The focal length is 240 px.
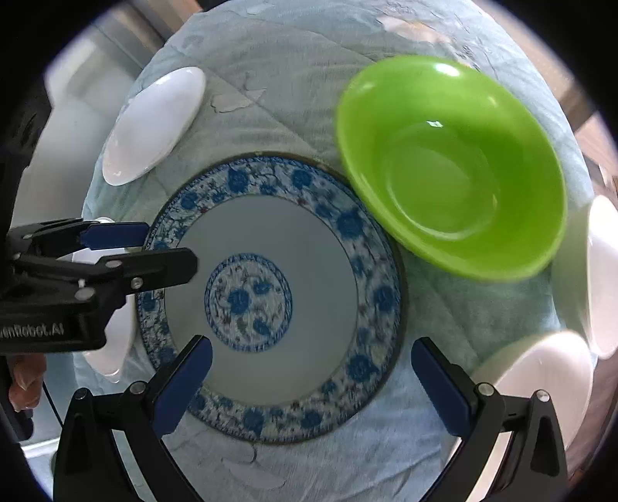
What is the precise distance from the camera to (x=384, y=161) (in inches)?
6.55

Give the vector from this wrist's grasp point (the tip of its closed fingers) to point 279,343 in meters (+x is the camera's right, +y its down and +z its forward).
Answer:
(-0.025, 0.021, 0.040)

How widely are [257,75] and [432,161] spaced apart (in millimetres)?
228

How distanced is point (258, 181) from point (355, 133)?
76 mm

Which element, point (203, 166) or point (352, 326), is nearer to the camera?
point (352, 326)

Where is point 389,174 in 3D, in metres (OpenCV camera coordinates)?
(0.060, -0.071, 0.167)

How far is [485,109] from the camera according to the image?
0.115 metres

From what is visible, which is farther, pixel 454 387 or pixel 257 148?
pixel 257 148

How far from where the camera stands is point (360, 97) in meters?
0.132

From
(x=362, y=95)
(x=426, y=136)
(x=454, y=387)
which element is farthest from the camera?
(x=426, y=136)

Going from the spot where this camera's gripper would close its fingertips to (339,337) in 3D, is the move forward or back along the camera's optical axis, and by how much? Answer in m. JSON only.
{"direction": "forward", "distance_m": 0.031}

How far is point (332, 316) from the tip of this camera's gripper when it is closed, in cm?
3.7

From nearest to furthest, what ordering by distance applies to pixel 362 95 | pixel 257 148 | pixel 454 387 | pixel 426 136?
pixel 454 387 → pixel 362 95 → pixel 426 136 → pixel 257 148

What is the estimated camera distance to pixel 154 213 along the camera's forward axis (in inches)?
8.52

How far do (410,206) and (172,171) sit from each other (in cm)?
24.6

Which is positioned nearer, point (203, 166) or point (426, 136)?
point (426, 136)

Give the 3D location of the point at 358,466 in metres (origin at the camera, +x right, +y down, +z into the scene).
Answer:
(0.041, 0.175, 0.148)

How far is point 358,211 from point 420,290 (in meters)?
0.073

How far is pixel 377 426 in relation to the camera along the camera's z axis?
15.1 cm

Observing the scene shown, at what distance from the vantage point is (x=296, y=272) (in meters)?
0.170

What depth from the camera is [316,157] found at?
186 millimetres

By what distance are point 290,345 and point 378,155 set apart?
0.158 metres

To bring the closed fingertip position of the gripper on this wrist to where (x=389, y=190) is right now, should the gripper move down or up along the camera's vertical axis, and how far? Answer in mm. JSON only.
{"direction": "up", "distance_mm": 93}

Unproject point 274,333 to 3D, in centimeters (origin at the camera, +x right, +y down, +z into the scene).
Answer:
(-2.7, 5.0, 17.0)

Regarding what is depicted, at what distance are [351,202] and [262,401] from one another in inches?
6.53

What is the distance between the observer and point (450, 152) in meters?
0.158

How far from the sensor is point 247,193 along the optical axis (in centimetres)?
15.9
